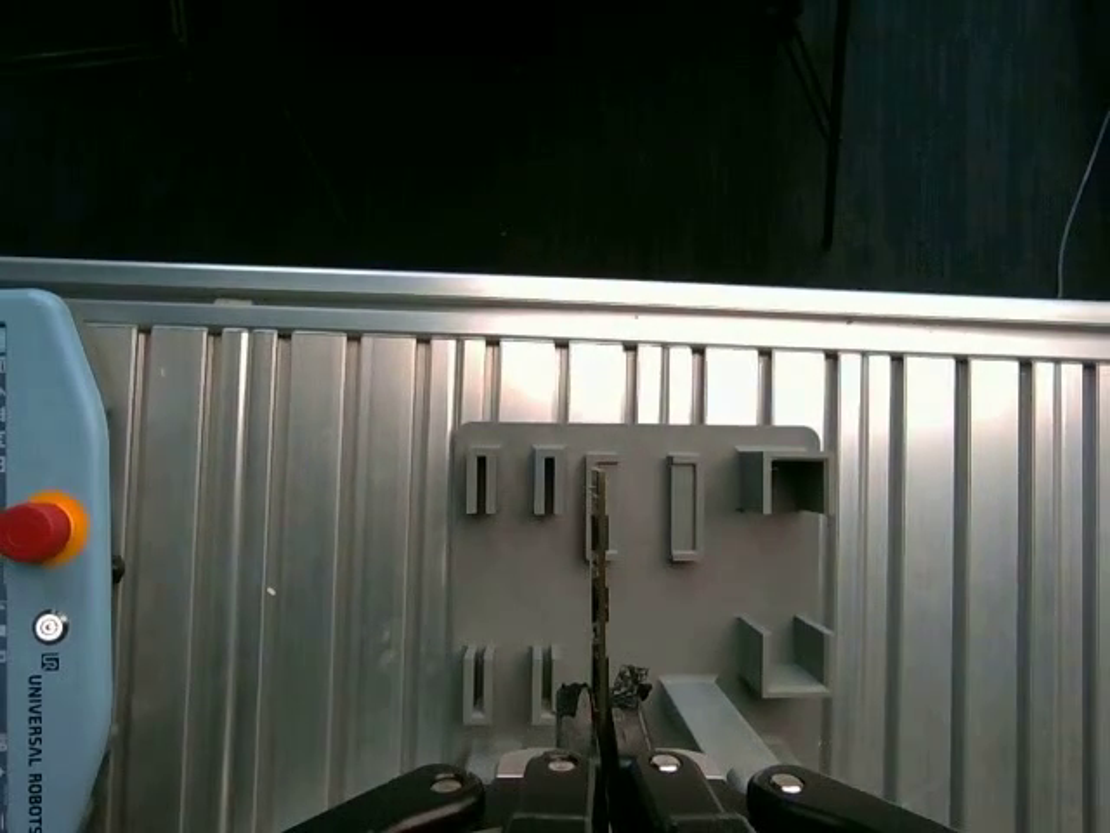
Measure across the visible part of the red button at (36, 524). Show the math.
Physical span ~ 2.8 cm
Edge pixels: (36, 504), (36, 563)
Span in pixels = 563 - 504 = 59 px
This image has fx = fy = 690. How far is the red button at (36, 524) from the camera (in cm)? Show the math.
Distance from the camera = focal length * physical span / span in pixels = 690 * 2.8 / 59 = 32.7 cm
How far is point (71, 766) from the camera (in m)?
0.34
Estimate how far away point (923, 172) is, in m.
1.23
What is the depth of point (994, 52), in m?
1.26
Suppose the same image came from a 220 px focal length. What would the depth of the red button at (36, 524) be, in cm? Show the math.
Distance from the camera = focal length * physical span / span in pixels = 220 * 2.8 / 59 = 10.4 cm
